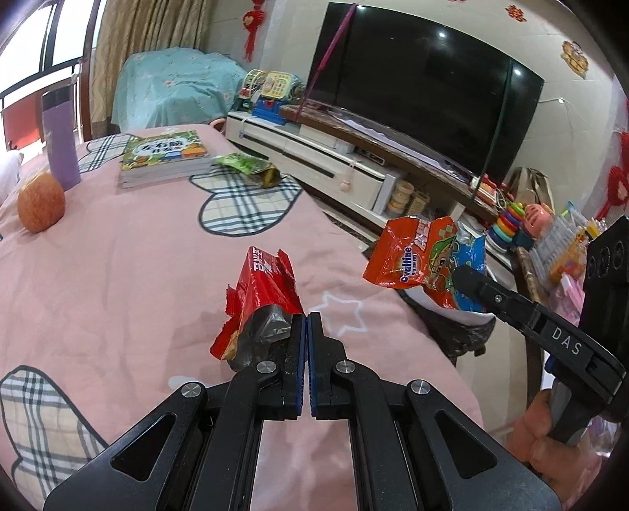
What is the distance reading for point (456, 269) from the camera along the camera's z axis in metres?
0.139

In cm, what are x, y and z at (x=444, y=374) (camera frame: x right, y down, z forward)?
(14.8, 12.1, 20.1)

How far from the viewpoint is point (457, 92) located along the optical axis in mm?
758

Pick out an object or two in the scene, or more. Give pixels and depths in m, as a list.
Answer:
- pink bedspread [118,283]: 0.192 m
- torn red wrapper [263,291]: 0.122 m

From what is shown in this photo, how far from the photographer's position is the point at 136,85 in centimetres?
112.1

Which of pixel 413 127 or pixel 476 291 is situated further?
pixel 413 127

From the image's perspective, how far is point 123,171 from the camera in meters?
0.284

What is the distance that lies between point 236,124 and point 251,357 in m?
1.655

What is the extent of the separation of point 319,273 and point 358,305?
0.055 m

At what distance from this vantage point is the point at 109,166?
33.8 centimetres

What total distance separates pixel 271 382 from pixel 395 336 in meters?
0.187

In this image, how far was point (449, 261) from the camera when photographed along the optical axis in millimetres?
143

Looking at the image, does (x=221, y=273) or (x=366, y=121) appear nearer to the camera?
(x=221, y=273)

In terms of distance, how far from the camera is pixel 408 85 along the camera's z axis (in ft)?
2.915

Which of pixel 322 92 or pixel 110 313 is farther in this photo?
pixel 322 92

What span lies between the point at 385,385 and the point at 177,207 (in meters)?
0.320

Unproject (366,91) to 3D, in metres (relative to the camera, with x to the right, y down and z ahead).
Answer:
(0.339, -0.895, 1.042)

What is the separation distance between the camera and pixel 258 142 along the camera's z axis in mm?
1372
